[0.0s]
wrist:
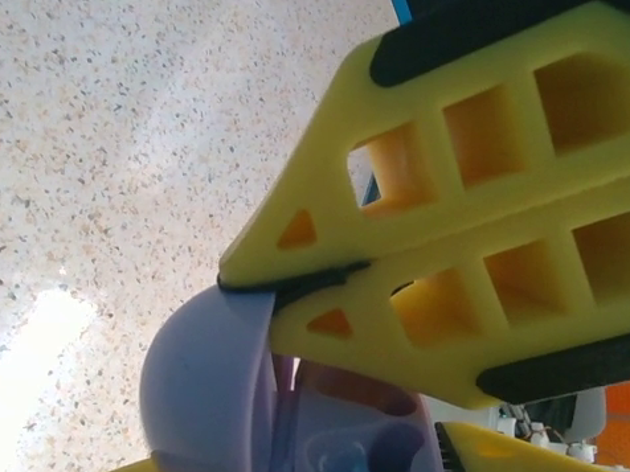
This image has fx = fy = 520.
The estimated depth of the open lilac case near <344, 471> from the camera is 7 centimetres.
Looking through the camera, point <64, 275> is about 22 centimetres away.
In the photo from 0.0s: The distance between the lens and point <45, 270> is 21 centimetres.
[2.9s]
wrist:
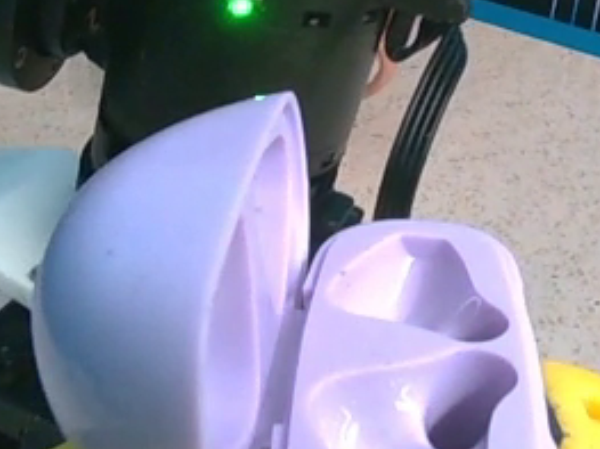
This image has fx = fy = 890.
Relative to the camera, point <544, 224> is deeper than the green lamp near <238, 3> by 29 centimetres.
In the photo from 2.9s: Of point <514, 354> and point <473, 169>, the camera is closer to point <514, 354>.
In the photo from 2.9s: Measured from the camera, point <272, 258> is 8 centimetres away.
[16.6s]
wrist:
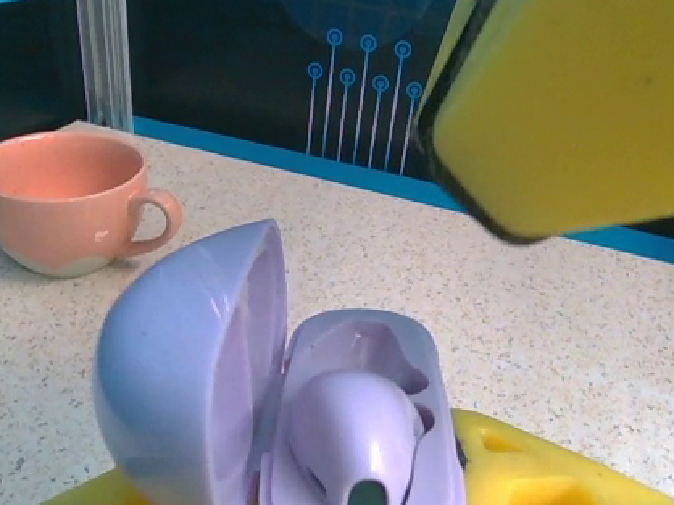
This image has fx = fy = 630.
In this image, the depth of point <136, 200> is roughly 44 centimetres.
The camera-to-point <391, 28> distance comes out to 62 centimetres.
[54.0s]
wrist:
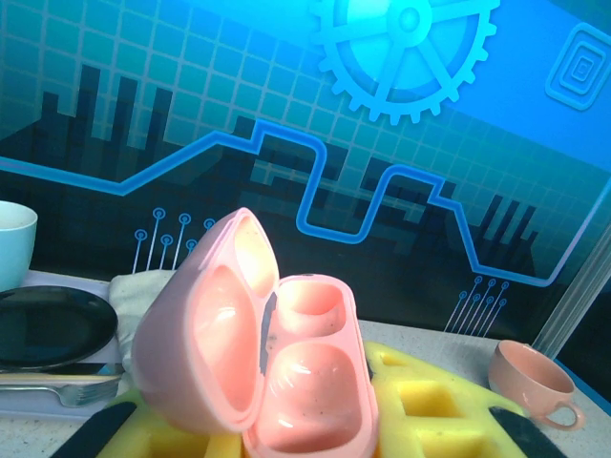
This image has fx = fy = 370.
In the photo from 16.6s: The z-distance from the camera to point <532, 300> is 49 centimetres.
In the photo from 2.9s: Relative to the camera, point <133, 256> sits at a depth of 6 centimetres.
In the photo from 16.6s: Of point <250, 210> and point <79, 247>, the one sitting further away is point <250, 210>.
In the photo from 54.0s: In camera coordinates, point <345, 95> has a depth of 54 centimetres.
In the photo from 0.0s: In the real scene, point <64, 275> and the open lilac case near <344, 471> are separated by 19 centimetres, point to point.
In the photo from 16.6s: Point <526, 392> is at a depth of 41 centimetres.
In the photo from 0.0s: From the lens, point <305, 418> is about 7 centimetres away.
